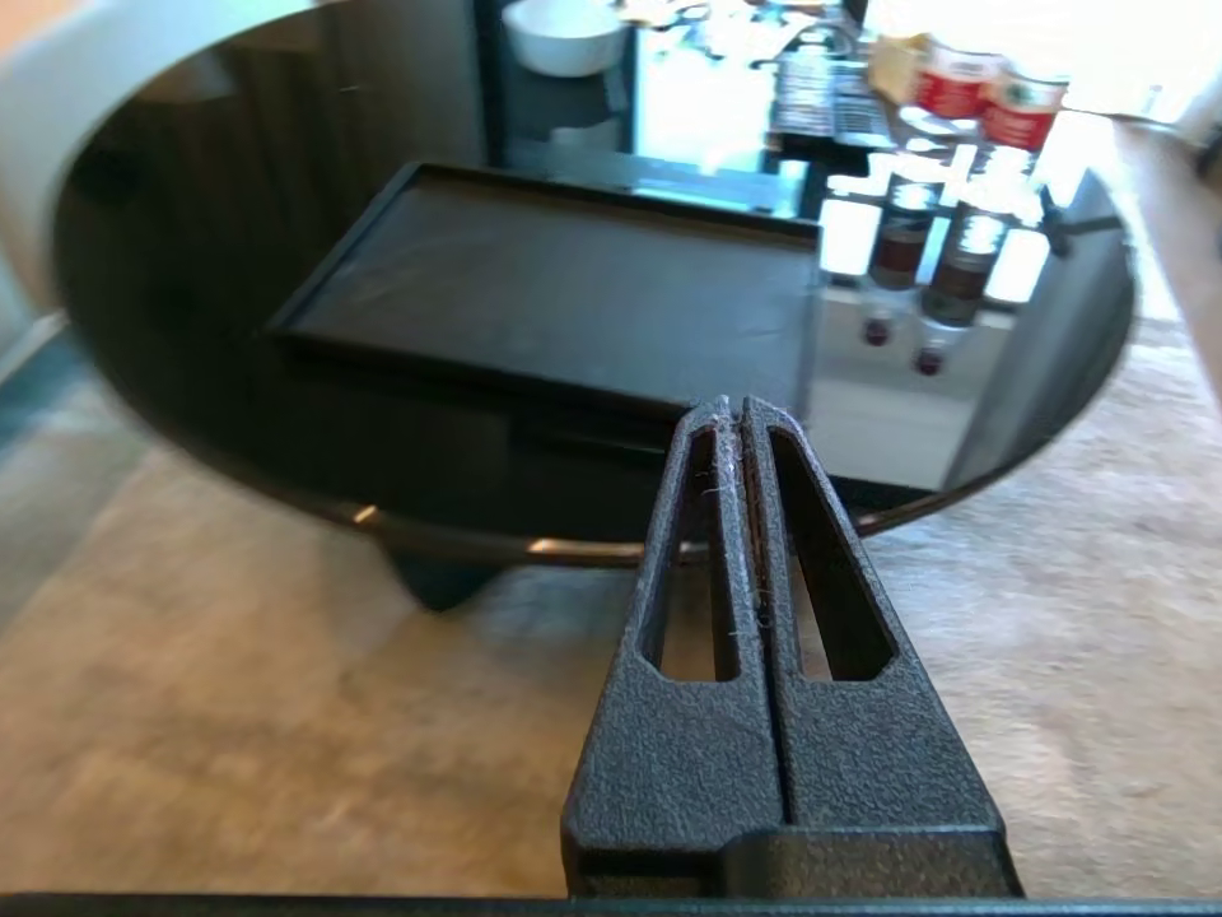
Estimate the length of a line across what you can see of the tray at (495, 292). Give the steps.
True size: about 36.3 cm
Edge pixels: (320, 264), (808, 343)
Size in pixels = sqrt((808 - 320)^2 + (343 - 264)^2) = 494 px
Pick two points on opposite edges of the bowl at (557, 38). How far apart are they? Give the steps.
True size: about 12.6 cm
Edge pixels: (508, 38), (624, 38)
Size in pixels = 624 - 508 = 116 px
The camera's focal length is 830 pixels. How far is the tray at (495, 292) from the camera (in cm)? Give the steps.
Depth = focal length * true size / size in pixels = 830 * 36.3 / 494 = 61.0 cm
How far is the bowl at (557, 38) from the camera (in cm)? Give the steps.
Depth = focal length * true size / size in pixels = 830 * 12.6 / 116 = 90.2 cm
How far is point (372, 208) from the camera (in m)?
0.665
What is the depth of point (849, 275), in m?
0.670
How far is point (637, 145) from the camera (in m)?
0.803
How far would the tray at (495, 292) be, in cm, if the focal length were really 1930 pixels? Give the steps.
Depth = focal length * true size / size in pixels = 1930 * 36.3 / 494 = 141.8 cm
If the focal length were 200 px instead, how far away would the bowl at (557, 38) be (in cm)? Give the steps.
Depth = focal length * true size / size in pixels = 200 * 12.6 / 116 = 21.7 cm
